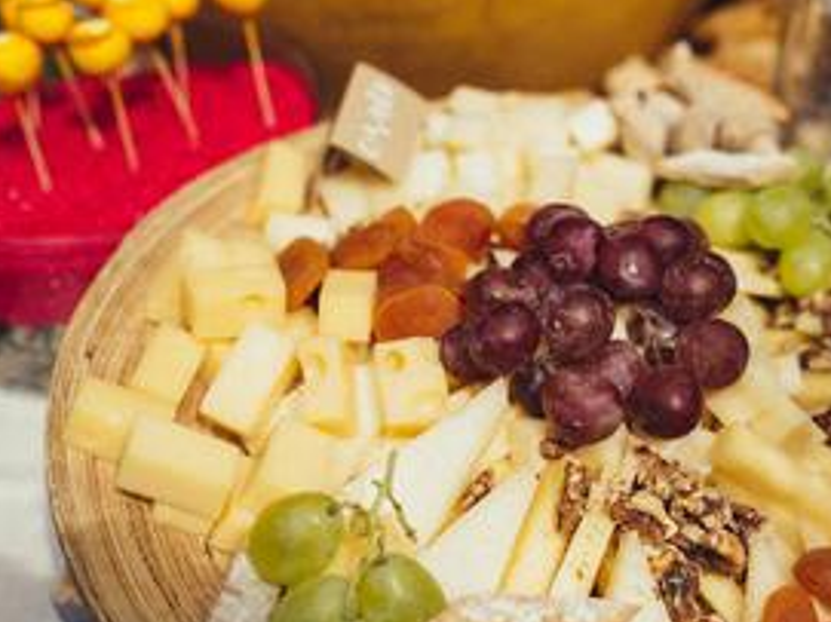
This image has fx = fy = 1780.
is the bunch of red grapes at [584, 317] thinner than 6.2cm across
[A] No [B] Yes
[A] No
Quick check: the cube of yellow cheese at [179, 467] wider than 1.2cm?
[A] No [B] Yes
[B] Yes
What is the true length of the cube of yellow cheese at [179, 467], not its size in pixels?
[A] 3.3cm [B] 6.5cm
[A] 3.3cm
